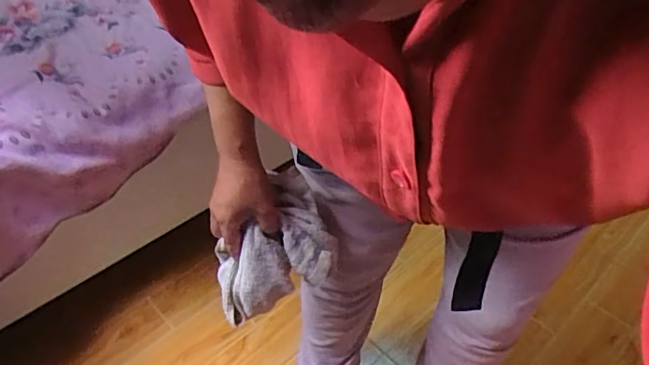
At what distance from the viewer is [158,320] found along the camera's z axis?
3.899 ft

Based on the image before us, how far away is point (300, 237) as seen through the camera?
0.637m

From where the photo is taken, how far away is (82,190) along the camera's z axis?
0.893m

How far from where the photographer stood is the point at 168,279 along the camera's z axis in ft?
4.166

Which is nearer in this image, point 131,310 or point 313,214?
point 313,214

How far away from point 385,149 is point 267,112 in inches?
3.34

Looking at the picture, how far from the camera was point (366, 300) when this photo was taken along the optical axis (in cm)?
87.5

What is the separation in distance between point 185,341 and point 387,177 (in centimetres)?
97.3

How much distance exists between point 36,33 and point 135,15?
0.201 m

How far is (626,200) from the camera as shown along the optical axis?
0.796ft

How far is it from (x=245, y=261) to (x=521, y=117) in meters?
0.437

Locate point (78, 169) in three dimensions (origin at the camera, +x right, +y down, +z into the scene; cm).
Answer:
(-40.1, -2.1, 87.1)

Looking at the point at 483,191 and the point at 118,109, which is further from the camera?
the point at 118,109

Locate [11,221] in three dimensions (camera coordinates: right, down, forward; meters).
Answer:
(-0.486, 0.061, 0.831)

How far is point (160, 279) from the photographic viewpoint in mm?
1275

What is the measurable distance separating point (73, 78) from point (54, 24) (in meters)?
0.235

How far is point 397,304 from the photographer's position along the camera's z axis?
122.9 cm

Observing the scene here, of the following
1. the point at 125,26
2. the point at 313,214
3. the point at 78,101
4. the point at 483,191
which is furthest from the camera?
the point at 125,26

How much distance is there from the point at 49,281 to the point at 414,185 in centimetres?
87.9

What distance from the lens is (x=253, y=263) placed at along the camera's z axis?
620mm

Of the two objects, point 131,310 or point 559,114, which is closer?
point 559,114

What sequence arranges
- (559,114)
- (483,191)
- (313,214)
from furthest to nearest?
(313,214) > (483,191) > (559,114)

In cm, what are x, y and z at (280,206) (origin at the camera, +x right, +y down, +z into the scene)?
(-5.3, 2.9, 63.8)
